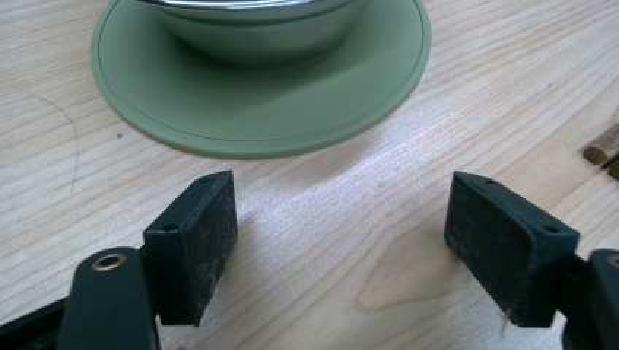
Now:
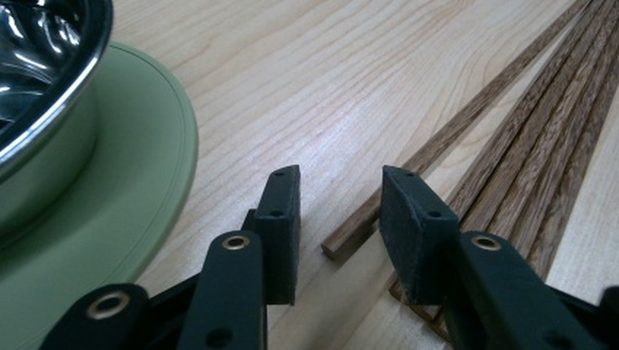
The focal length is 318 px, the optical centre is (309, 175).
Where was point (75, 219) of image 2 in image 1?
[343, 63]
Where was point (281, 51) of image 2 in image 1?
out of view
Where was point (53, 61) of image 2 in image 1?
out of view
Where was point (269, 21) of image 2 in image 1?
out of view
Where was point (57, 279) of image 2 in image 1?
[336, 98]
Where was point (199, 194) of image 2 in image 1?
[433, 71]
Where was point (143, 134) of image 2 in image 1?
[388, 18]
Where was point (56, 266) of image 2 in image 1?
[334, 89]
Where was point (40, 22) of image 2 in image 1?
out of view
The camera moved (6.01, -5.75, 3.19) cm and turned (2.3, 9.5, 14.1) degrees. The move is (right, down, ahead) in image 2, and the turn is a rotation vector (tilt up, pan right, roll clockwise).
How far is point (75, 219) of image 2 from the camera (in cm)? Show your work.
Match in image 1: (343, 63)
Lens distortion: small
Corrected for the turn = (343, 63) rotated by (-2.3, -9.5, -14.1) degrees = (264, 78)
Parallax in x = 264 - 75 = 189 px
Pixels from centre = 264 - 309 = -45 px
Depth = (focal length · move right - pixels from centre · move ahead) / parallax = (318 · 6.01 - (-45) · 3.19) / 189 = (1911.18 - (-143.55)) / 189 = 2054.73 / 189 = 10.9 cm
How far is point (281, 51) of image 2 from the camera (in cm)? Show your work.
Match in image 1: out of view, so can't triangulate
Depth by eye ≈ 16.2 cm
